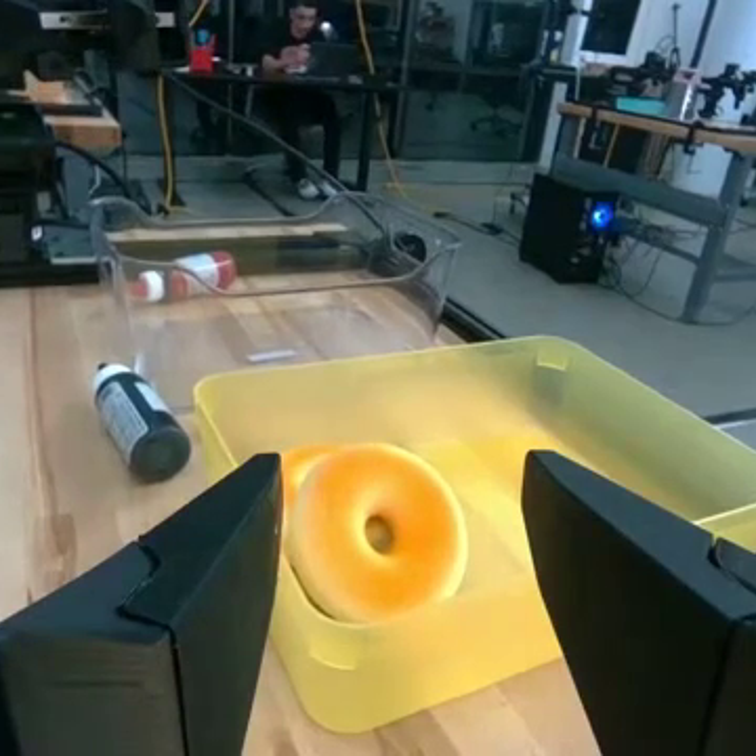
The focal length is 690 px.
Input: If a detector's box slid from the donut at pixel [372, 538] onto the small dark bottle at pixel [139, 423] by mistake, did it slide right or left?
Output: left
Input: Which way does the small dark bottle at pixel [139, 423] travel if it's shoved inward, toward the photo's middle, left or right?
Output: right
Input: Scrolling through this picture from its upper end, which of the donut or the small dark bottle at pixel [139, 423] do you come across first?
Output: the small dark bottle
